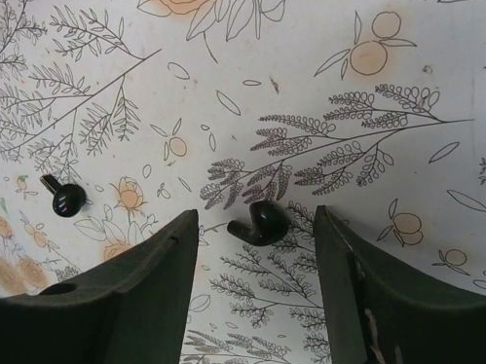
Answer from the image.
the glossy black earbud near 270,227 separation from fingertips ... 8 mm
